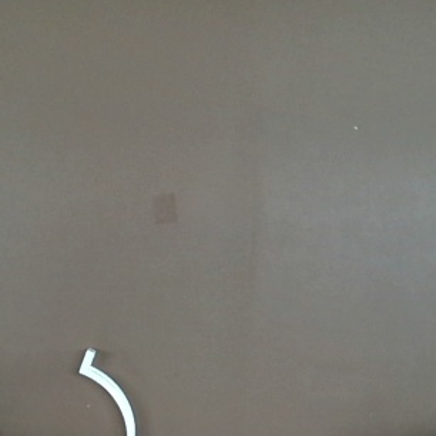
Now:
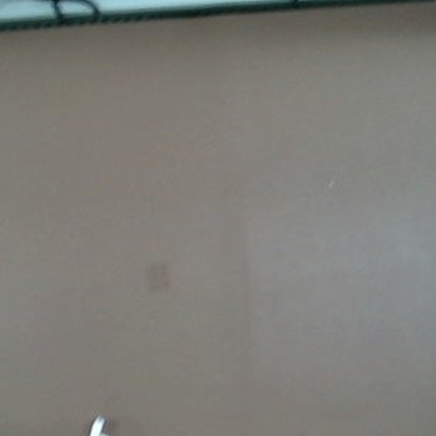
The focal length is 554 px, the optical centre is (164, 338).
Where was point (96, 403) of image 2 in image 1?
[90, 331]
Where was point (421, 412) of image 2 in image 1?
[416, 372]
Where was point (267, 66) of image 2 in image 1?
out of view
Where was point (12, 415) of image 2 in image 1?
[3, 336]
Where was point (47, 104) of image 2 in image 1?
[64, 9]
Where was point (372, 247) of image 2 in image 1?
[390, 198]
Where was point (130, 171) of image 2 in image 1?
[146, 92]
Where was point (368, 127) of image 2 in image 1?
[402, 69]
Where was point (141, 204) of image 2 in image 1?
[155, 129]
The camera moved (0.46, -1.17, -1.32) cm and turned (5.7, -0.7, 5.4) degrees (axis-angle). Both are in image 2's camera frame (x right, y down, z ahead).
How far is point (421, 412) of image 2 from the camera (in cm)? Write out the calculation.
Match in image 1: (416, 372)
Lens distortion: small
With the camera's turn undone = (416, 372) rotated by (-5.7, 0.7, -5.4) degrees = (431, 403)
Disparity in x = 431 - 421 = 10 px
Pixels from centre = 431 - 164 = 267 px
Depth = (focal length * move right - pixels from centre * move ahead) / disparity = (554 * 0.46 - 267 * (-1.32)) / 10 = (254.84 - (-352.44)) / 10 = 607.28 / 10 = 60.7 cm
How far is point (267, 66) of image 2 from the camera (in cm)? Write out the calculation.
Match in image 1: out of view, so can't triangulate
Depth by eye ≈ 60.2 cm
